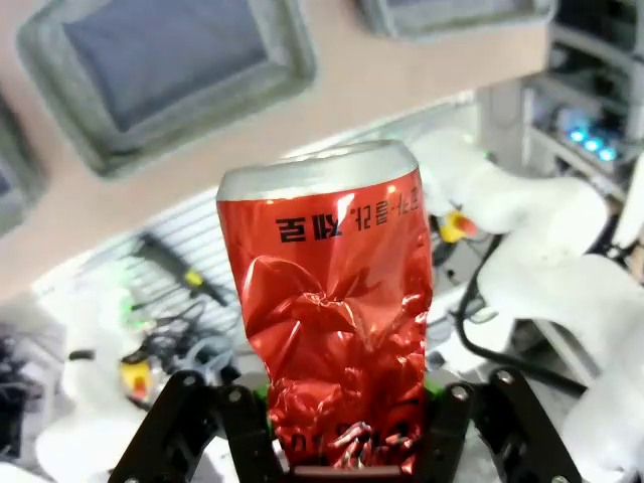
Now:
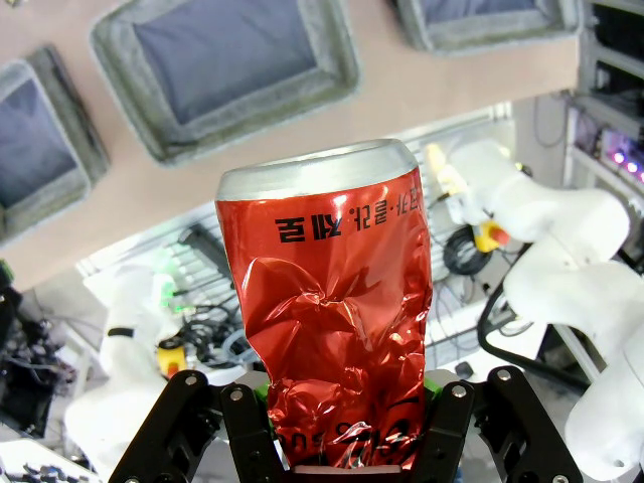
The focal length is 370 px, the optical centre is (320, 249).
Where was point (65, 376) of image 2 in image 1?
[34, 392]
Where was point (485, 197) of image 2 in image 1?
[452, 188]
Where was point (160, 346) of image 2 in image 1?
[124, 361]
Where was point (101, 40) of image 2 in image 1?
[28, 45]
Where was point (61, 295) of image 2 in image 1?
[21, 310]
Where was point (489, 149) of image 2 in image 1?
[453, 138]
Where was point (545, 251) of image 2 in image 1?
[521, 244]
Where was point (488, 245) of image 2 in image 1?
[454, 235]
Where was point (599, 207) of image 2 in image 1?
[574, 197]
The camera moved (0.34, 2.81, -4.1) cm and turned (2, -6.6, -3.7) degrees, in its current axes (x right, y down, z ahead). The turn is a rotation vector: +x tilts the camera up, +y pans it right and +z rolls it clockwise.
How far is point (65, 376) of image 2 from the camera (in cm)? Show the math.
Same point in image 1: (34, 392)
Lens distortion: too large to triangulate
Estimated depth ≈ 205.5 cm
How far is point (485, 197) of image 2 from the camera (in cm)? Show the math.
Same point in image 1: (452, 188)
Lens distortion: too large to triangulate
Estimated depth ≈ 65.1 cm
